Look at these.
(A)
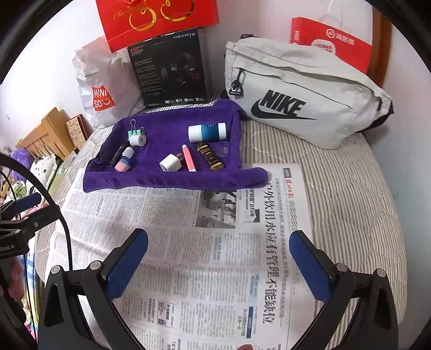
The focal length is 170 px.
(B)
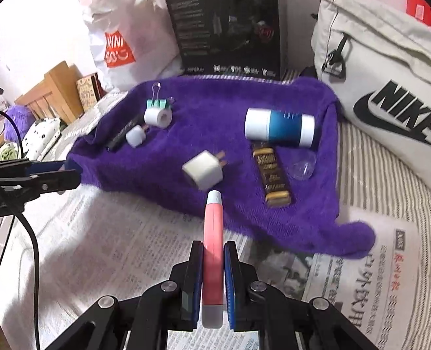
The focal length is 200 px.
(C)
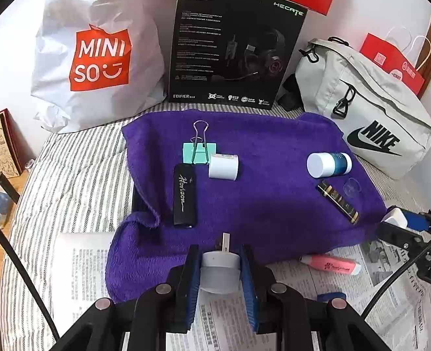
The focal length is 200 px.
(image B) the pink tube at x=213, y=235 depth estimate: 11.5 cm.
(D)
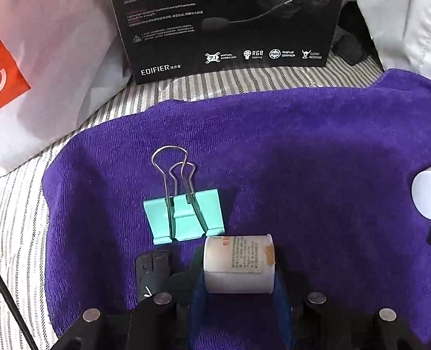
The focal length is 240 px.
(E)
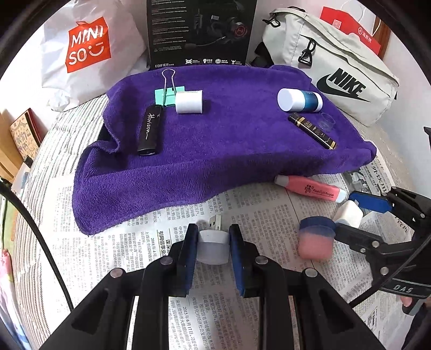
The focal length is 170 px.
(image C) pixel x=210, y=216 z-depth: 20.6 cm.
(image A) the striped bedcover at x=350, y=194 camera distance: 24.3 cm.
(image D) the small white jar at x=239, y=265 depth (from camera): 9.7 cm.
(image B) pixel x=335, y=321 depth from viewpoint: 4.8 cm.
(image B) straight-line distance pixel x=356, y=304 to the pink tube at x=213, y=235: 13.2 cm.
